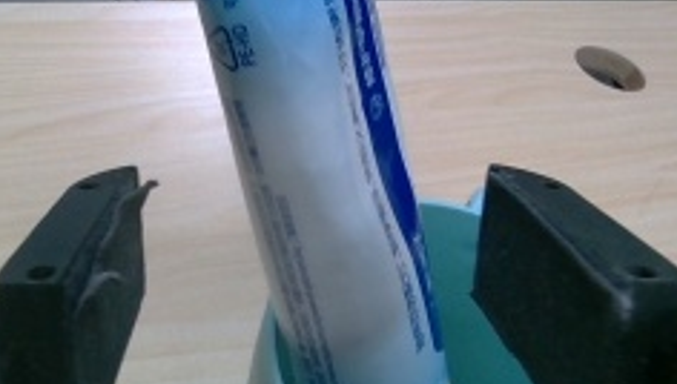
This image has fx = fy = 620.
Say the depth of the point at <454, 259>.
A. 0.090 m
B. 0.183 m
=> B
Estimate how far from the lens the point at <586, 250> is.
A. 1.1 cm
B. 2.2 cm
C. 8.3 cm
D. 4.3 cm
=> C
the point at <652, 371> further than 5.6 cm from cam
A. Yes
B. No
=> A
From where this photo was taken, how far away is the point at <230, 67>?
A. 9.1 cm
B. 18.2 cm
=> A
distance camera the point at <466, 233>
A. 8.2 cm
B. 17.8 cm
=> B
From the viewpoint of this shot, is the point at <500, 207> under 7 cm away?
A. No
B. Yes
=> A
